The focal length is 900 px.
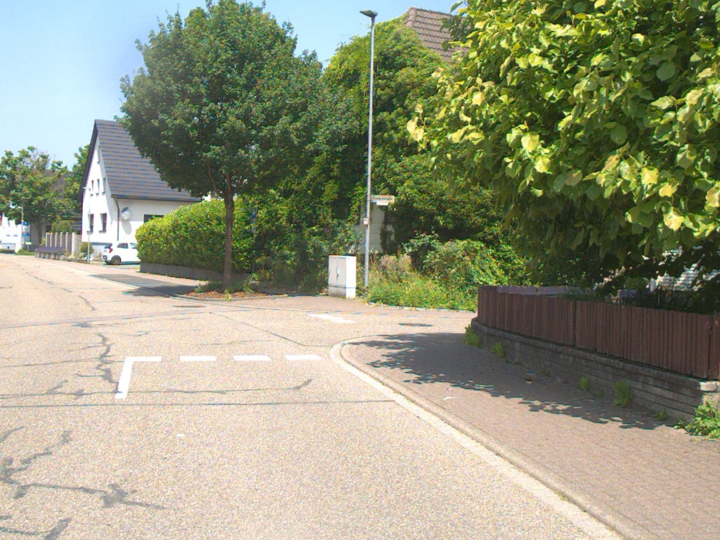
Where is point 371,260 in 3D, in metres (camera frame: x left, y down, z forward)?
(-0.39, -0.32, 30.12)

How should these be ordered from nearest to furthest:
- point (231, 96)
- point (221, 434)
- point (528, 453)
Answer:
point (528, 453) < point (221, 434) < point (231, 96)

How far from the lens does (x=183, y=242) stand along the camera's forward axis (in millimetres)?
38618

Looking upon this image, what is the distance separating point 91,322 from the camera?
17.6 m

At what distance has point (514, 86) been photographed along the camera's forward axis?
939 cm

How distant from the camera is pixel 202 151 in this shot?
24.0 metres

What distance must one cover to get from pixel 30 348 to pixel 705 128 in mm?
10188

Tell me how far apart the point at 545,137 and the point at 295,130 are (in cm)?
1519

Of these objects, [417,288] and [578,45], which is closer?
[578,45]

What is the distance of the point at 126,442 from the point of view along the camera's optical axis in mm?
7014

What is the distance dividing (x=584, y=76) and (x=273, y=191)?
23957 millimetres

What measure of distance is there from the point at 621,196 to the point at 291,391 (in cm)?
386

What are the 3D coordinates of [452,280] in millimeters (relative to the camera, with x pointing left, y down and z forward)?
(-2522, 272, 24767)

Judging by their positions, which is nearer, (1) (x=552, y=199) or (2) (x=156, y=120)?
(1) (x=552, y=199)

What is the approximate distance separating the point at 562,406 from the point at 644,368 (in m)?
0.82

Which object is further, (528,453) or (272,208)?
(272,208)

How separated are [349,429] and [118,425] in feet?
6.57

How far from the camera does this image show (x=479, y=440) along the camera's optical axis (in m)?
7.29

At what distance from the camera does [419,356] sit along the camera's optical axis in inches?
496

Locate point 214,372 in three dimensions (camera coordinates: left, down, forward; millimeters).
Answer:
(1818, 1215, 11095)

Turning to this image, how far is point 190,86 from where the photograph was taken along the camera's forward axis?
23.6 metres

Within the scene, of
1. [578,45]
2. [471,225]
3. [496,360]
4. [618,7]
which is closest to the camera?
[618,7]

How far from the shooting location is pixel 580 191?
8232mm
